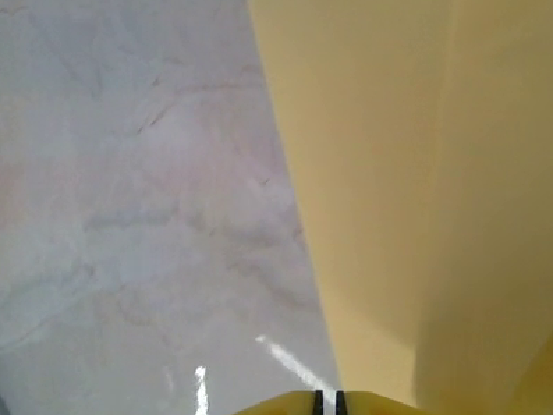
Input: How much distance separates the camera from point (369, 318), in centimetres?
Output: 11.4 centimetres.
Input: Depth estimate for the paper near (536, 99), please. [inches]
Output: 3.2 inches.
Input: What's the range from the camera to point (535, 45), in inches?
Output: 3.1 inches.
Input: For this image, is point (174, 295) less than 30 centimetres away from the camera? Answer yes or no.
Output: Yes.
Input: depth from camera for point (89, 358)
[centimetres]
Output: 22.9 centimetres.
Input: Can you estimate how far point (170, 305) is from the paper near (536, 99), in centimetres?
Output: 12.7 centimetres.
